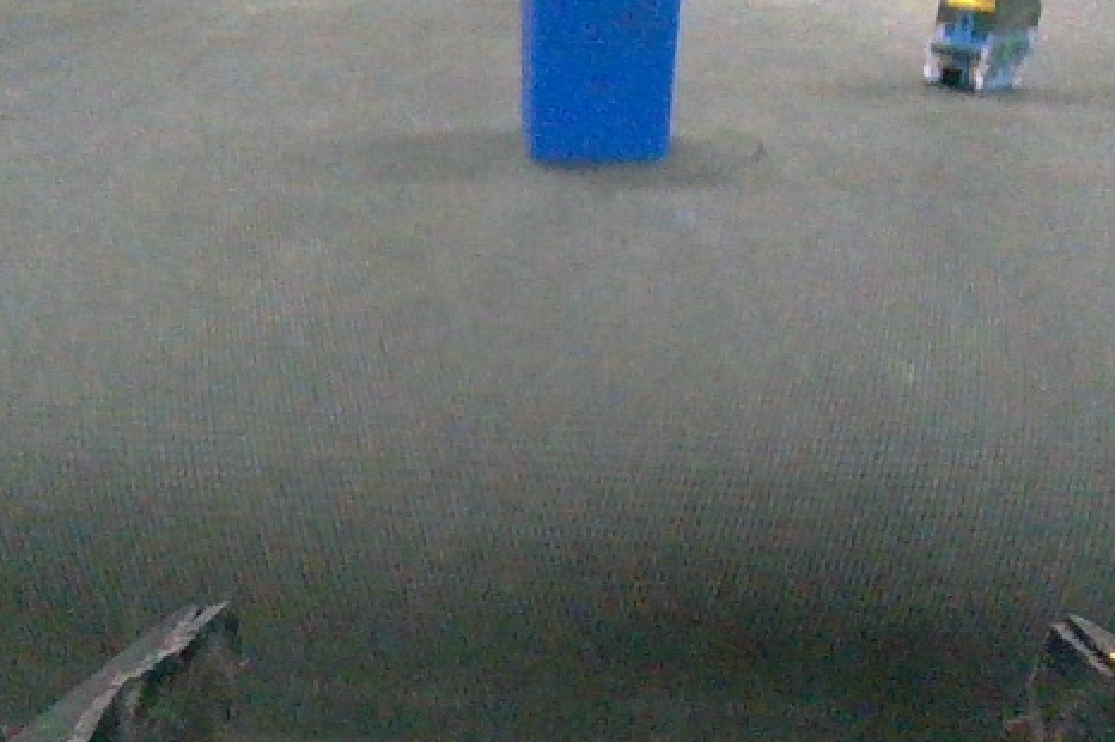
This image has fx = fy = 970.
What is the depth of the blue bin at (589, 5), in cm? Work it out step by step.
True size ≈ 4.8 cm
Endpoints: (526, 4), (679, 7)
Size in the image = √((679 - 526)² + (7 - 4)²) = 153 px
Distance from the camera = focal length × true size / size in the image = 970 × 4.8 / 153 = 30.4 cm
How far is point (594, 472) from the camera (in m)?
0.185
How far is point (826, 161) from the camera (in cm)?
32.8
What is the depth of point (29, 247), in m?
0.258
